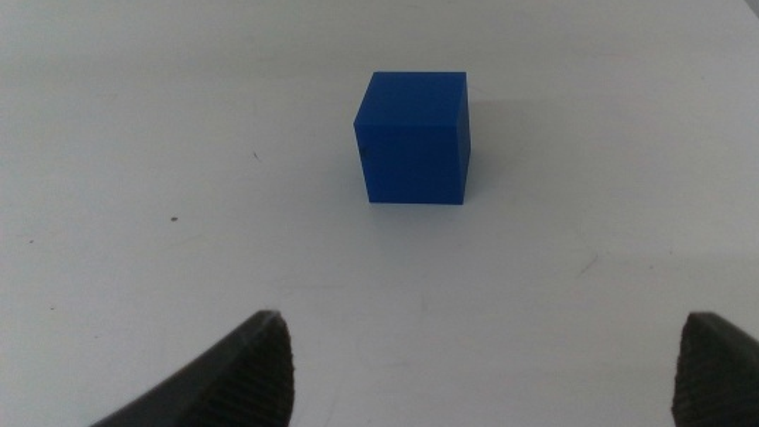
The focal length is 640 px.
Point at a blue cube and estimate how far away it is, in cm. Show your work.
Pixel: (412, 137)
Edge pixels: (412, 72), (412, 202)
Size in pixels = 202 - 72 = 130 px
Actual size ≈ 6.9 cm
Distance from the camera = focal length · actual size / size in pixels = 640 · 6.9 / 130 = 34.0 cm
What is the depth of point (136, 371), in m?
0.265
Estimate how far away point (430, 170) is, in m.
0.322
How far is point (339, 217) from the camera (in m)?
0.333
